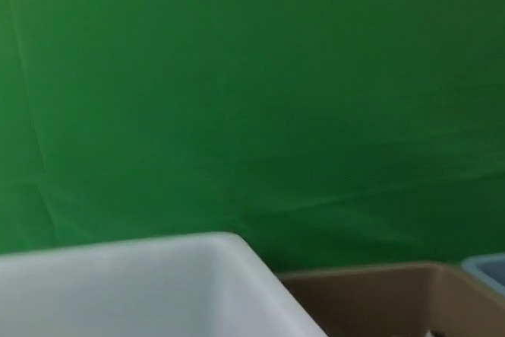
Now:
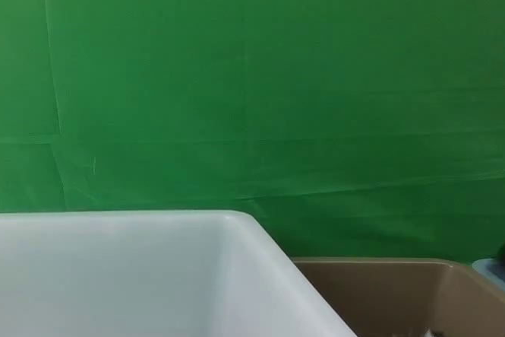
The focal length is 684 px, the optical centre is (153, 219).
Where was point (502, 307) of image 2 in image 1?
[492, 305]
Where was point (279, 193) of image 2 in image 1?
[267, 211]
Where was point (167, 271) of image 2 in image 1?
[163, 299]
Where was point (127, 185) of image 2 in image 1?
[116, 216]
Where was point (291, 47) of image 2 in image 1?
[264, 69]
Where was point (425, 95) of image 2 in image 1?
[400, 103]
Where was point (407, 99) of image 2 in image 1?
[382, 108]
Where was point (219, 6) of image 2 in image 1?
[189, 36]
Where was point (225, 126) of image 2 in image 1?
[207, 151]
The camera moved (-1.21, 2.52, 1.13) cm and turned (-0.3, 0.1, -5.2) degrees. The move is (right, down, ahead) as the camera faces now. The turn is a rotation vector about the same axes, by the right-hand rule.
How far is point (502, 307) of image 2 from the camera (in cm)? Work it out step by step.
In image 1: (492, 305)
Lens distortion: small
With the camera's turn undone = (492, 305) rotated by (0.3, -0.1, 5.2) degrees = (481, 332)
Disparity in y = 332 - 307 = 25 px
Pixels from centre = 332 - 219 = 113 px
Depth = (focal length × move down - pixels from centre × move ahead) / disparity = (684 × 2.52 - 113 × 1.13) / 25 = (1723.68 - 127.69) / 25 = 1595.99 / 25 = 63.8 cm
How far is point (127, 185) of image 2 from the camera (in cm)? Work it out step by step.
In image 1: (116, 216)
Lens distortion: small
With the camera's turn undone = (116, 216) rotated by (0.3, -0.1, 5.2) degrees = (115, 209)
Disparity in y = 209 - 185 = 24 px
Pixels from centre = 209 - 219 = -10 px
Depth = (focal length × move down - pixels from centre × move ahead) / disparity = (684 × 2.52 - (-10) × 1.13) / 24 = (1723.68 - (-11.3)) / 24 = 1734.98 / 24 = 72.3 cm
